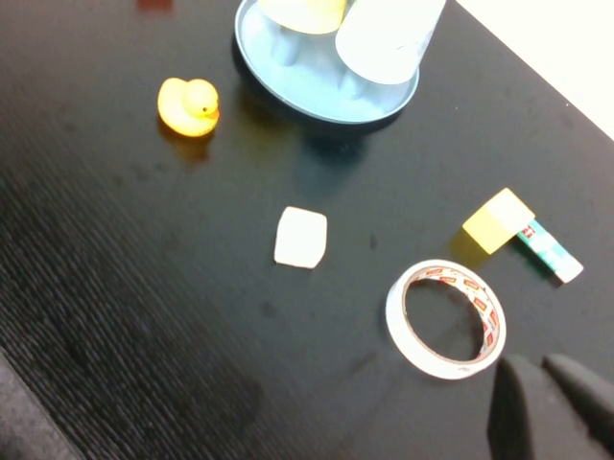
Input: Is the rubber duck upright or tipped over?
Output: Upright
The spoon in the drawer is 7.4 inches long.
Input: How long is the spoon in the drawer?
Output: The spoon in the drawer is 7.4 inches long.
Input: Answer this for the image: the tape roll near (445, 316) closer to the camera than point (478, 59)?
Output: yep
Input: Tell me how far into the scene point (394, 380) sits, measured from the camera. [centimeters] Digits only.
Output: 43.8
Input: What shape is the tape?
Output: The tape is a round ring with a hole in the middle.
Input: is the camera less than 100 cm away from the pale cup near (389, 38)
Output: yep
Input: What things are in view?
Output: A yellow duck, a blue holder with a yellow and a white cup, a white block, a yellow cube, a small teal and white item, a roll of tape and part of a gripper are in view.
